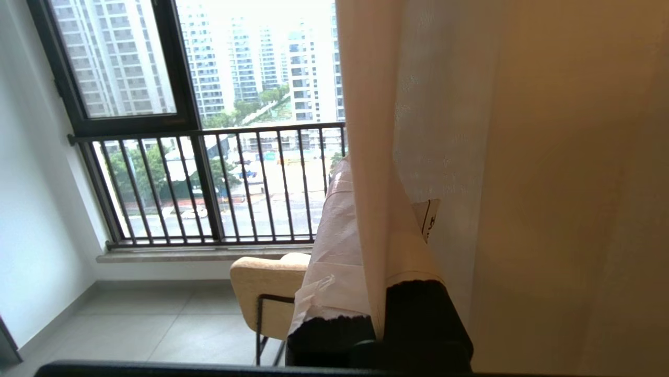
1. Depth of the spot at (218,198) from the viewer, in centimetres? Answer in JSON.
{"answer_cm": 215.8}
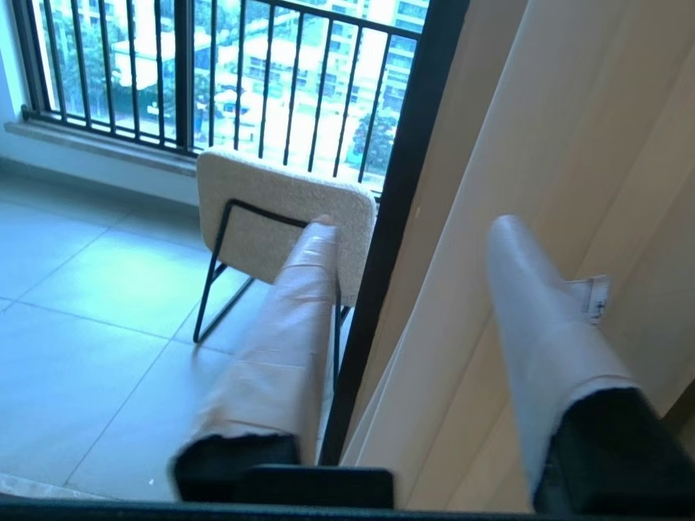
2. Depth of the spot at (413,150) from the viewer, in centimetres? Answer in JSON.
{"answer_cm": 50.3}
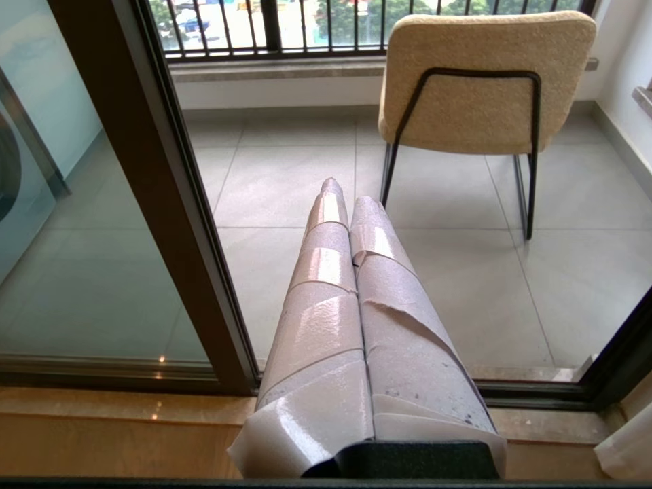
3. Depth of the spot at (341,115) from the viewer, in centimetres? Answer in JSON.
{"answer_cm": 232.5}
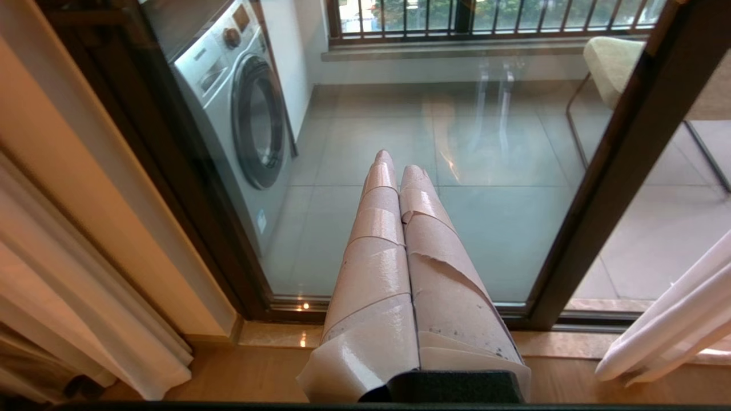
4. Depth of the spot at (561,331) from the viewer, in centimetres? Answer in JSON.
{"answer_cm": 117.7}
